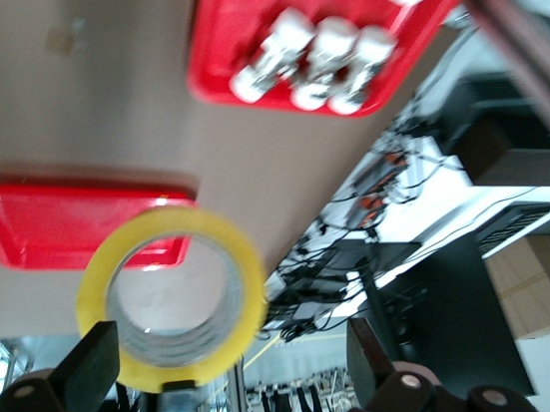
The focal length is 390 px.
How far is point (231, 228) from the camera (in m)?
0.319
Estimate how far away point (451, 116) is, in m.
0.598
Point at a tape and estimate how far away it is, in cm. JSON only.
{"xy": [199, 354], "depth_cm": 29.0}
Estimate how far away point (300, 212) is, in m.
0.795
